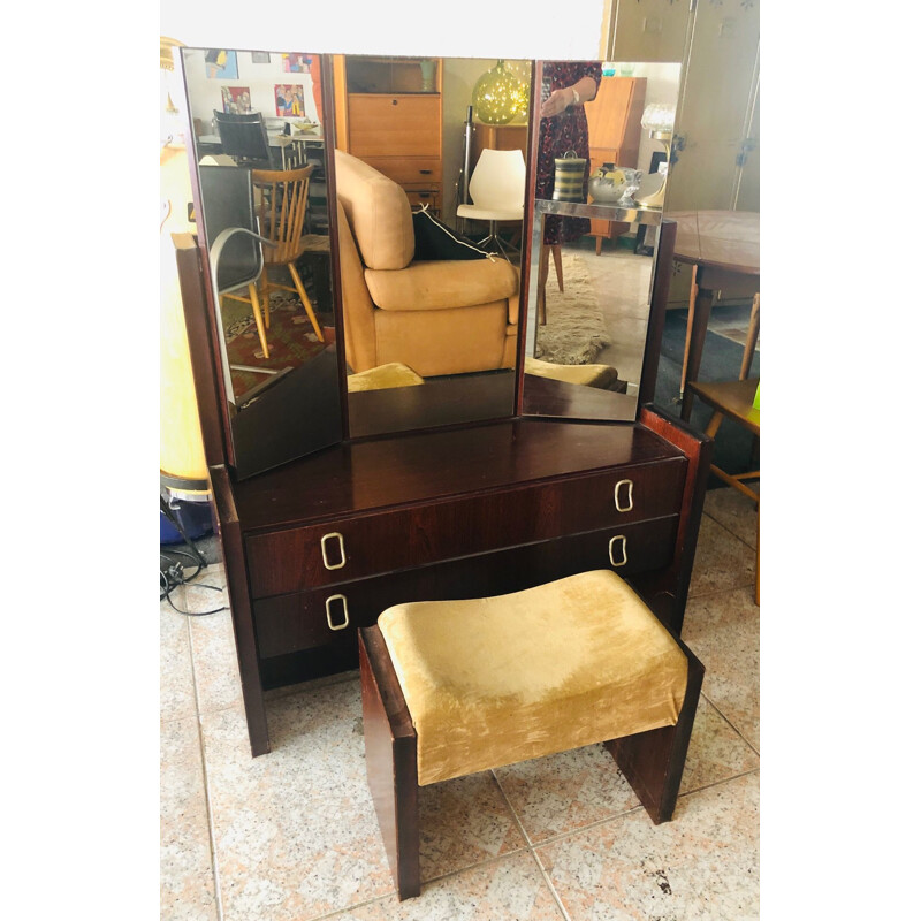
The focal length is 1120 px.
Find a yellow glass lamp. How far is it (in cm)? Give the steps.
Pixel: (170, 314)
Endpoints: (167, 42), (184, 491)
Span in the image = √((184 - 167)² + (491 - 42)²) = 449 px
Real span ≈ 94.9 cm
Distance from the camera = focal length × real span / span in the image = 1120 × 94.9 / 449 = 236.7 cm
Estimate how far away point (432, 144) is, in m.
1.982
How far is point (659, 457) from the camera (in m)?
2.151
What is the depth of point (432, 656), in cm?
176.9
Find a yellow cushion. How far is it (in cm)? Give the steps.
Pixel: (532, 671)
Endpoints: (403, 687), (682, 653)
Span in the image = √((682 - 403)² + (687 - 653)²) = 281 px
Real span ≈ 44.5 cm
Distance from the camera = focal length × real span / span in the image = 1120 × 44.5 / 281 = 177.4 cm
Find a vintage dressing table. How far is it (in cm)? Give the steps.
Pixel: (427, 480)
Endpoints: (214, 492), (703, 463)
Span in the image = √((703 - 214)² + (492 - 463)²) = 490 px
Real span ≈ 90.7 cm
Distance from the camera = focal length × real span / span in the image = 1120 × 90.7 / 490 = 207.3 cm
